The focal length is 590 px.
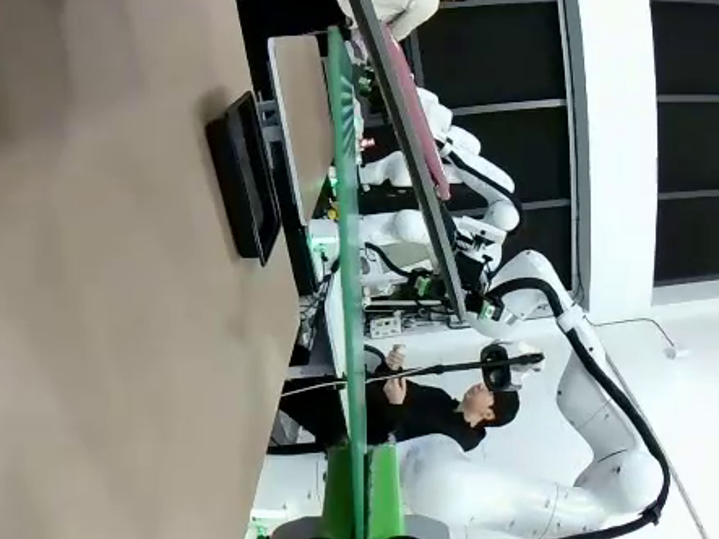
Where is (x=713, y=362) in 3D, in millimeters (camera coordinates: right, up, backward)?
(2798, -684, -4020)

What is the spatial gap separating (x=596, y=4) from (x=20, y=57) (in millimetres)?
4573

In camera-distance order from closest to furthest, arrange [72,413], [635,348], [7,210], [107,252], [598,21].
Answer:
[7,210]
[72,413]
[107,252]
[598,21]
[635,348]

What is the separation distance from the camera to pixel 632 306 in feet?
16.09

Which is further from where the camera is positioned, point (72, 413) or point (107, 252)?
point (107, 252)

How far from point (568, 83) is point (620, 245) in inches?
56.52

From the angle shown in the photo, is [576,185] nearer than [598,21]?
No

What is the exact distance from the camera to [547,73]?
4405 mm

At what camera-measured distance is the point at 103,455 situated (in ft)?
1.07

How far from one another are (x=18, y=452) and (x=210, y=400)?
0.916 feet

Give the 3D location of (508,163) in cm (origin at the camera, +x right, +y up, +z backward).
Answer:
(123.4, 89.7, -473.9)

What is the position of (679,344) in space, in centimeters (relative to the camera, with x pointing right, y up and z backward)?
(263.9, -57.8, -433.0)

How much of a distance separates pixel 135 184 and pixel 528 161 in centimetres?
464.5

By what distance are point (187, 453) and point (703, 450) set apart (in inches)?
149.75

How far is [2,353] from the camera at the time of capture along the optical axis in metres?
0.25

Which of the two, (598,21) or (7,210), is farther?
(598,21)

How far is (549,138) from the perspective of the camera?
4.62 metres

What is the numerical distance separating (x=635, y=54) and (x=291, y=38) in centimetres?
328.2

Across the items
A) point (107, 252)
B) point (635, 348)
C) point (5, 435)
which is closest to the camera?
point (5, 435)

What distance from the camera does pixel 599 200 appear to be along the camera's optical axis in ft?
14.88

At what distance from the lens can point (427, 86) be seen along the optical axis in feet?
14.79

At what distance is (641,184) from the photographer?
447.3 cm

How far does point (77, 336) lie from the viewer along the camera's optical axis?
323mm
